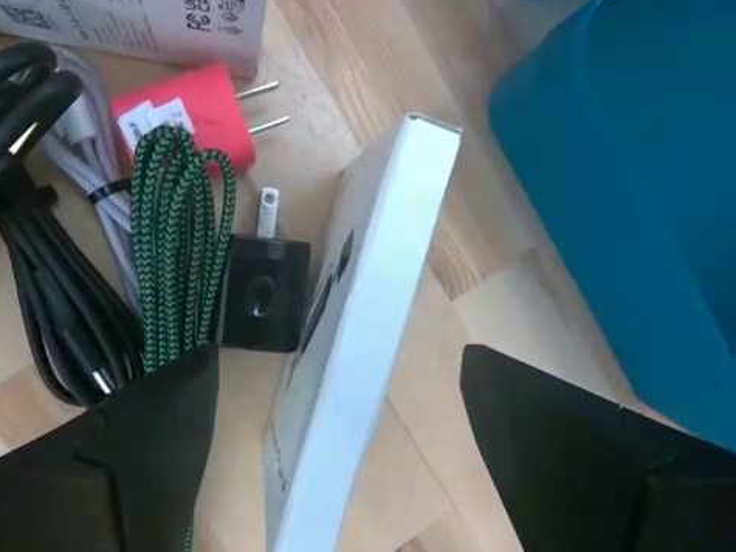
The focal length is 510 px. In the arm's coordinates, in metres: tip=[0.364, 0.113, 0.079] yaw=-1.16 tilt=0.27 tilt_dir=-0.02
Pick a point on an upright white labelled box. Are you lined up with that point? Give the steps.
Upright white labelled box: pixel (361, 320)
Going straight down, the gripper lands at: (335, 351)
Error right in the picture: about 0.005 m
Error up in the picture: about 0.007 m
Picture right, in the arm's axes = (cos(yaw), sin(yaw)) = (cos(-1.16), sin(-1.16)) = (0.399, -0.917)
Picture up, in the arm's axes = (-sin(yaw), cos(yaw)) = (0.917, 0.399)
Move = error right * picture right + error up * picture up = 0.005 * (0.399, -0.917) + 0.007 * (0.917, 0.399) = (0.008, -0.002) m
New position = tip + move = (0.364, 0.113) + (0.008, -0.002) = (0.372, 0.111) m
Distance to move = sqrt(0.008^2 + (-0.002)^2) = 0.008 m
Lined up (within 0.02 m)? 0.008 < 0.02, so yes
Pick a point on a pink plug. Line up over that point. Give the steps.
Pink plug: pixel (185, 121)
Going straight down, the gripper lands at: (335, 351)
Error right in the picture: about -0.039 m
Error up in the picture: about 0.062 m
Picture right, in the arm's axes = (cos(yaw), sin(yaw)) = (cos(-1.16), sin(-1.16)) = (0.399, -0.917)
Picture up, in the arm's axes = (-sin(yaw), cos(yaw)) = (0.917, 0.399)
Move = error right * picture right + error up * picture up = -0.039 * (0.399, -0.917) + 0.062 * (0.917, 0.399) = (0.041, 0.061) m
New position = tip + move = (0.364, 0.113) + (0.041, 0.061) = (0.405, 0.174) m
Distance to move = sqrt(0.041^2 + 0.061^2) = 0.073 m
Lined up before moving (within 0.02 m)? 0.073 >= 0.02, so no
